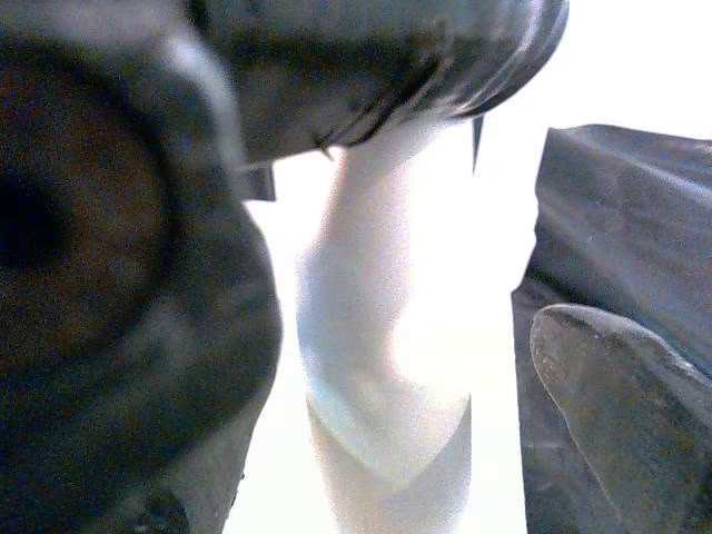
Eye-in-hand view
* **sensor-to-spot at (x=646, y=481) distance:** 66 mm
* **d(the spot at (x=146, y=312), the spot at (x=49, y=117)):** 36 mm
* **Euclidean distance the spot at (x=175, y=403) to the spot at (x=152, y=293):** 15 mm
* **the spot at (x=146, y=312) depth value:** 67 mm
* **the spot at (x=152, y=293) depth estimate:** 62 mm
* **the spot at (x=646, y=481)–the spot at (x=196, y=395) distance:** 67 mm
